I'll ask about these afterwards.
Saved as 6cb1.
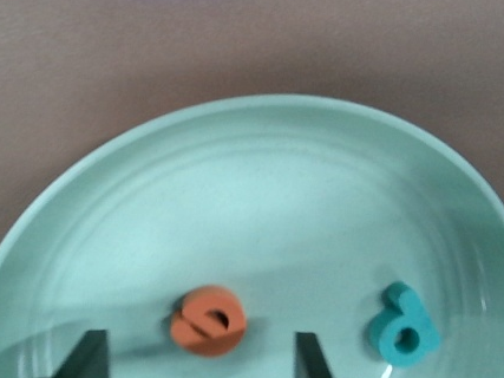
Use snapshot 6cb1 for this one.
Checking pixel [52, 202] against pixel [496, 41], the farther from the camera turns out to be pixel [496, 41].
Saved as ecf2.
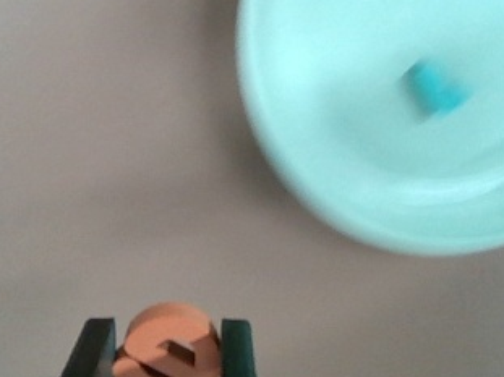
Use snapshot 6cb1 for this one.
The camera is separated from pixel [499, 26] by 16.7 cm.
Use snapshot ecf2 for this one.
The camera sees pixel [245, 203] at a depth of 29.3 cm.
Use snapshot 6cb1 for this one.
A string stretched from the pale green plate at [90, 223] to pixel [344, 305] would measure 10.2 cm.
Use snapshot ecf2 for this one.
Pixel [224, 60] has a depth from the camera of 26.7 cm.
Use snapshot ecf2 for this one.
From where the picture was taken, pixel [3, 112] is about 25.9 cm away.
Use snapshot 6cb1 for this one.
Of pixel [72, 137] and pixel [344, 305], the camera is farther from pixel [344, 305].
